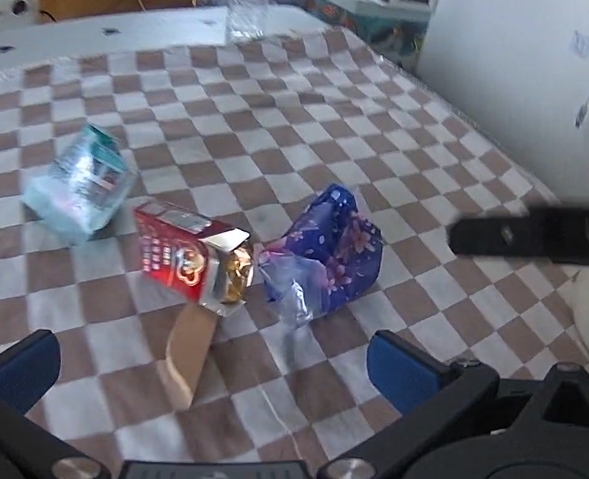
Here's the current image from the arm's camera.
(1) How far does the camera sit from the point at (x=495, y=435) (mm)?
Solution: Approx. 69 mm.
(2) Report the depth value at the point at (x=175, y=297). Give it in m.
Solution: Approx. 0.322 m.
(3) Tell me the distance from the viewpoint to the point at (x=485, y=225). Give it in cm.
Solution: Approx. 17.8 cm.
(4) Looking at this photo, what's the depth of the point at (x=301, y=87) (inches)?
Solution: Approx. 23.8 in.
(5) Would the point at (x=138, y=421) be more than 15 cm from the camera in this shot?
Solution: Yes.
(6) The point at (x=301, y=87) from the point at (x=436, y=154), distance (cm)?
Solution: Approx. 20.0 cm.
